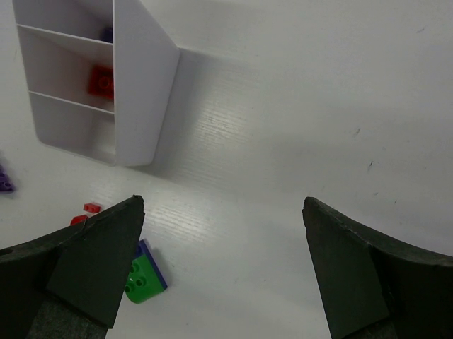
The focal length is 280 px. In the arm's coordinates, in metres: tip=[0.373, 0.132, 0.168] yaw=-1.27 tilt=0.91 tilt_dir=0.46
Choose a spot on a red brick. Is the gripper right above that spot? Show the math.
Red brick: at (100, 82)
Going straight down, the gripper lands at: (258, 188)
Gap right in the picture: about -0.174 m
Gap up in the picture: about 0.119 m
Picture right, in the arm's axes = (cos(yaw), sin(yaw)) = (cos(-1.27), sin(-1.27)) = (0.296, -0.955)
Picture up, in the arm's axes = (-sin(yaw), cos(yaw)) = (0.955, 0.296)
Move = gap right * picture right + gap up * picture up = -0.174 * (0.296, -0.955) + 0.119 * (0.955, 0.296) = (0.062, 0.201) m
Target = tip + move = (0.373, 0.132) + (0.062, 0.201) = (0.435, 0.333) m
Length of the move = sqrt(0.062^2 + 0.201^2) = 0.210 m
Lined up (within 0.02 m)? 0.210 >= 0.02, so no
